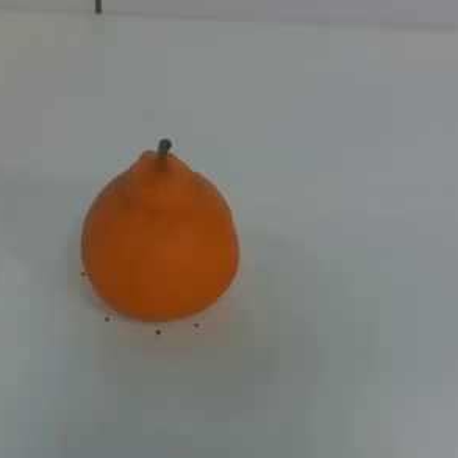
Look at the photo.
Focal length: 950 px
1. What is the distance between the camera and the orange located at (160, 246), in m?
About 0.443 meters.
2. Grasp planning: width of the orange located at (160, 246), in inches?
Approximately 3.1 inches.
